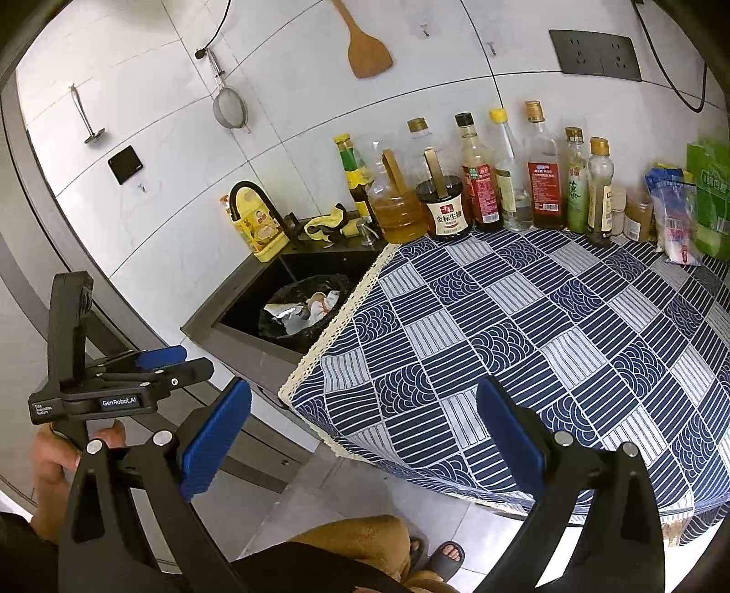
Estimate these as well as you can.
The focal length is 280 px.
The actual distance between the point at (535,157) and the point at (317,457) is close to 1.442 m.
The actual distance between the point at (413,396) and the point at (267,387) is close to 0.270 m.
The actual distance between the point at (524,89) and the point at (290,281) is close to 0.864 m.
